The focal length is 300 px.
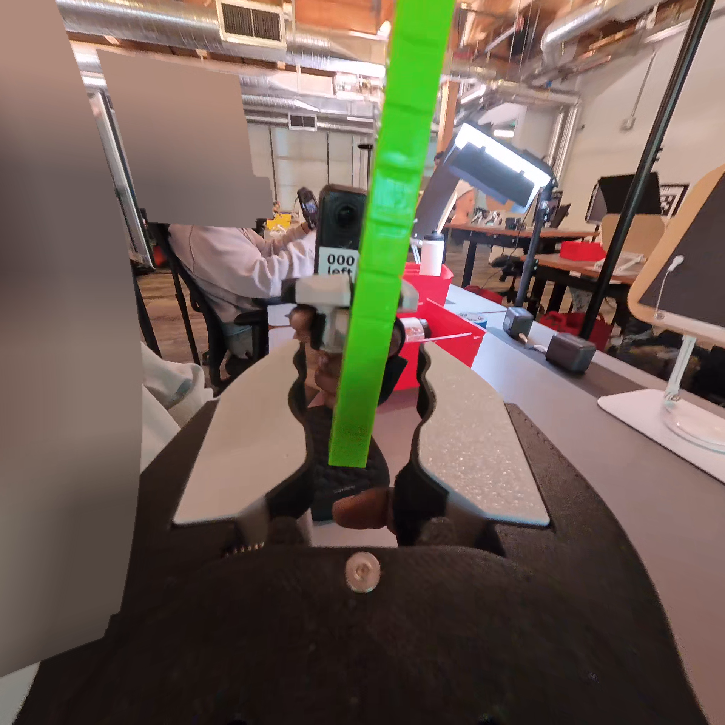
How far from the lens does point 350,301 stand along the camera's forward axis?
0.137 metres

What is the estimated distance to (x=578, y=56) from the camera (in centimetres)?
393.8

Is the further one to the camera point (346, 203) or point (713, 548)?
point (713, 548)

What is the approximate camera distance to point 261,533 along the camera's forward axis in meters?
0.066

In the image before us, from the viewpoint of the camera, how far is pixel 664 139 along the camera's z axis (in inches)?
148.06

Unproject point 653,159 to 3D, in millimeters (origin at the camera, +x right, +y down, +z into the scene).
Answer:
(1198, -834, 1252)

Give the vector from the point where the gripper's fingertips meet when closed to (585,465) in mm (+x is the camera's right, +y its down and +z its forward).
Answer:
(295, 144, 257)

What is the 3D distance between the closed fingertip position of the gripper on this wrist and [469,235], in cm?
325.5

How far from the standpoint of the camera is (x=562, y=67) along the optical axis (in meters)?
4.204

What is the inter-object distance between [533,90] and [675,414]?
5825 mm

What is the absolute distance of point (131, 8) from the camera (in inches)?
121.93

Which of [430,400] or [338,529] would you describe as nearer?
[430,400]

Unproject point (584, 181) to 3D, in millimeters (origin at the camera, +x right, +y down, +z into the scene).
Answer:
(3458, -2812, 4733)

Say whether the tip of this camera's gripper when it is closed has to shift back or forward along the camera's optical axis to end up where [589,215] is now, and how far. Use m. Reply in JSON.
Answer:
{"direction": "forward", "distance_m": 2.572}

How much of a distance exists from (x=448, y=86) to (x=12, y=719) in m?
6.439

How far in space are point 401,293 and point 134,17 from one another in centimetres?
523.6

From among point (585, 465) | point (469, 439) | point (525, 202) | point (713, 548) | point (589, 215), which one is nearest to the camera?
point (469, 439)

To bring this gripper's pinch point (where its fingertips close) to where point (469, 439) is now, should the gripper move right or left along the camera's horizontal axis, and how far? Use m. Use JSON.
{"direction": "right", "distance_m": 0.028}

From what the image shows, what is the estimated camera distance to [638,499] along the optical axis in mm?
357

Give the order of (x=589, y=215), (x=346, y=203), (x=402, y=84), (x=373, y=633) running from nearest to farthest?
(x=373, y=633), (x=402, y=84), (x=346, y=203), (x=589, y=215)

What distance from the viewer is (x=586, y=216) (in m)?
2.750

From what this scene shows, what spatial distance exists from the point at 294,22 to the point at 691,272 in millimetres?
4974

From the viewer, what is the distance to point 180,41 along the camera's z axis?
342.5 cm

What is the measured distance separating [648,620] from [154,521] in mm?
88

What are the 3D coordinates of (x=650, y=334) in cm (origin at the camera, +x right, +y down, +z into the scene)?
(207.7, -20.0, 219.7)

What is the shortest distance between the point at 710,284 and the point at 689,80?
546.9cm

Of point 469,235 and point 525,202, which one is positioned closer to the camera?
point 525,202
